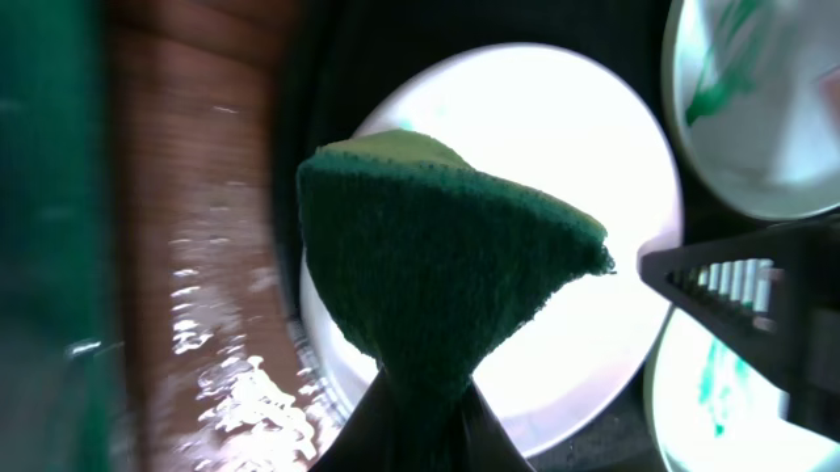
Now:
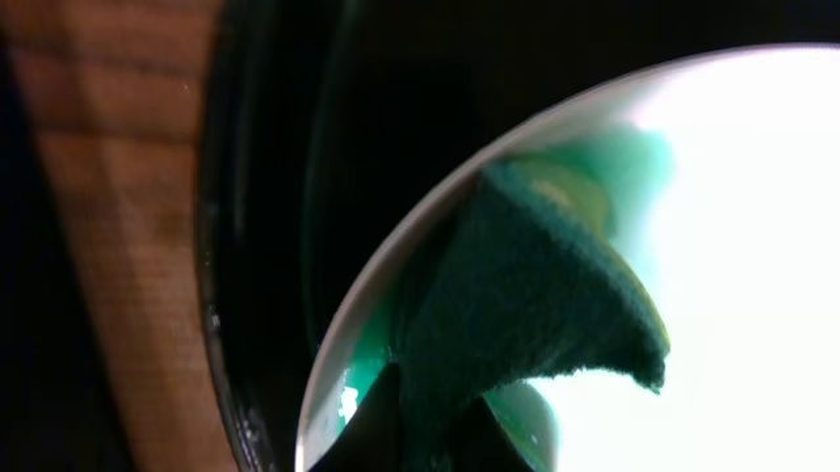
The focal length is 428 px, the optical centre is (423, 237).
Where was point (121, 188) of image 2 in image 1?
[159, 75]
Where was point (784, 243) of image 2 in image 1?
[543, 173]
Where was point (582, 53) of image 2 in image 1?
[447, 50]
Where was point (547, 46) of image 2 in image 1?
[430, 43]
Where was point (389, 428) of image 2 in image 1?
on the gripper
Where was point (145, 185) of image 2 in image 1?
[176, 76]
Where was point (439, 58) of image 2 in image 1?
[373, 37]
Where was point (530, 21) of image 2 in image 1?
[422, 28]
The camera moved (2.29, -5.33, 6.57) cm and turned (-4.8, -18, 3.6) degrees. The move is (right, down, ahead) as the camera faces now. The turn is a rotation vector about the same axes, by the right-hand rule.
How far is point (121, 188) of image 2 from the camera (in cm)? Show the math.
In image 1: (159, 75)
Lens distortion: small
Without the rotation = (159, 75) rotated by (4.8, 18, -3.6) degrees = (304, 68)
Disparity in x = 304 − 121 = 183 px
Pixels from centre = 304 − 423 = -119 px
Depth = (focal length × move right − pixels from centre × move ahead) ÷ disparity = (428 × 2.29 − (-119) × 6.57) ÷ 183 = (980.12 − (-781.83)) ÷ 183 = 1761.95 ÷ 183 = 9.6 cm
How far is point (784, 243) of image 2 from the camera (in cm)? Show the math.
In image 1: (543, 173)
Lens distortion: small
Without the rotation = (543, 173) rotated by (4.8, 18, -3.6) degrees = (706, 109)
Disparity in y = 109 − 243 = -134 px
Pixels from centre = 109 − 237 = -128 px
Depth = (focal length × move down − pixels from centre × move ahead) ÷ disparity = (428 × (-5.33) − (-128) × 6.57) ÷ (-134) = (-2281.24 − (-840.96)) ÷ (-134) = -1440.28 ÷ (-134) = 10.7 cm
